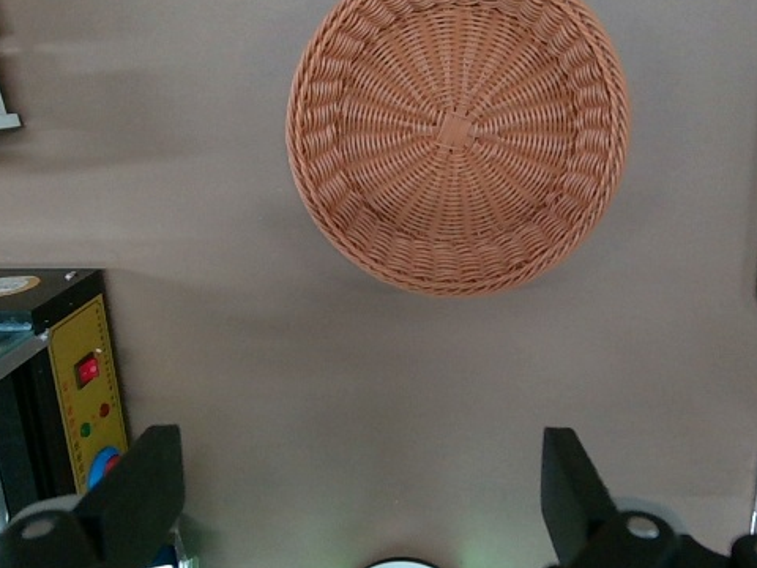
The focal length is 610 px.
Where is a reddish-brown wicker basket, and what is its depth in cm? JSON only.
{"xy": [459, 120], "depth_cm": 56.1}
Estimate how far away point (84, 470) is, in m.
0.59
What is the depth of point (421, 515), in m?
0.70
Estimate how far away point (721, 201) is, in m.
0.58
